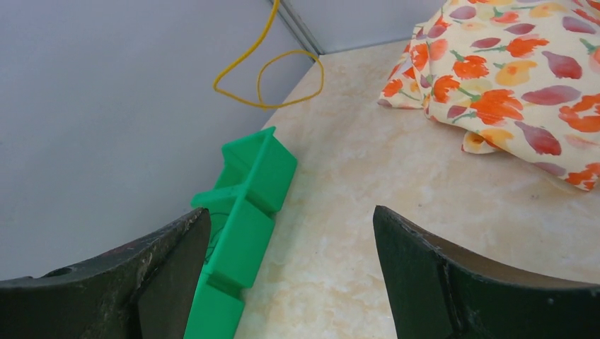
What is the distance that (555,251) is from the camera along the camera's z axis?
23.3cm

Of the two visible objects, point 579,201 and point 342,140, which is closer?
point 579,201

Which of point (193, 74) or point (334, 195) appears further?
point (193, 74)

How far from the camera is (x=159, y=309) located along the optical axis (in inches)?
3.71

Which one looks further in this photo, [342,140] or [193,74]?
[193,74]

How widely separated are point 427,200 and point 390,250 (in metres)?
0.23

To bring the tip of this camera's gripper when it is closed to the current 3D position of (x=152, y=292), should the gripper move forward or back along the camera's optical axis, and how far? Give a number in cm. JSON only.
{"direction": "back", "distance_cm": 6.0}

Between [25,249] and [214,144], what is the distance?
0.40m

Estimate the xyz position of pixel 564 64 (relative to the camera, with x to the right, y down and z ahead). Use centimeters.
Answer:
(21.8, -8.8, 24.9)

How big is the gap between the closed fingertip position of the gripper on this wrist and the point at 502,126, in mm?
222

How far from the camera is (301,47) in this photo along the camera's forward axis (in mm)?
794

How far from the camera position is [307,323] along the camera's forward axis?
328 mm

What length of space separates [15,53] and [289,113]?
0.48 meters

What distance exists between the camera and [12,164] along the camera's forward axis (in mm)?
524

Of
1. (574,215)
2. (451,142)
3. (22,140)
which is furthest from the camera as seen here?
(22,140)

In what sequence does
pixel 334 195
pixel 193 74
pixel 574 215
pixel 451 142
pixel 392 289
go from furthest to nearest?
pixel 193 74 → pixel 334 195 → pixel 451 142 → pixel 574 215 → pixel 392 289

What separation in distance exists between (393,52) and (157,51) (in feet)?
1.52

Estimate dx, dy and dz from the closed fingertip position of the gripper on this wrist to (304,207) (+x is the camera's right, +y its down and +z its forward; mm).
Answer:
(10, 32, 298)

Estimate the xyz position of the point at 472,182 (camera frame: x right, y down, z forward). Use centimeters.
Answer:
(17.5, 1.1, 30.9)

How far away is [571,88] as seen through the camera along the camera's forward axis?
0.788 feet

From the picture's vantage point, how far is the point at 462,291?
2.81 inches

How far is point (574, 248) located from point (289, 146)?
43.7 centimetres

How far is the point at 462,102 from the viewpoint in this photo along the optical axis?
0.30 m

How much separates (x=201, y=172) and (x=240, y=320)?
1.316 feet

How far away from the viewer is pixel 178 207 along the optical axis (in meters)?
0.69

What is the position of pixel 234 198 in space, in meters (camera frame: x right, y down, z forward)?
(-0.092, 0.037, 0.431)

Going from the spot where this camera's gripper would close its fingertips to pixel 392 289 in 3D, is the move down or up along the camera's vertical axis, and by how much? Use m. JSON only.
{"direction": "down", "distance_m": 0.027}
